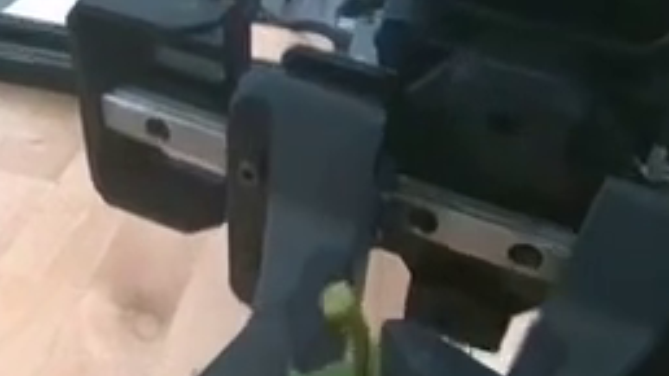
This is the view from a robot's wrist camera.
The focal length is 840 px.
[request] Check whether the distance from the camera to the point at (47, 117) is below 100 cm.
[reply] Yes.
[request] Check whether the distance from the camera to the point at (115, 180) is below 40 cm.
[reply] Yes.
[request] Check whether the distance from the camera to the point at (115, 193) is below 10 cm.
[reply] No.
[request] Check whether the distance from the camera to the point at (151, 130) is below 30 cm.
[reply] Yes.
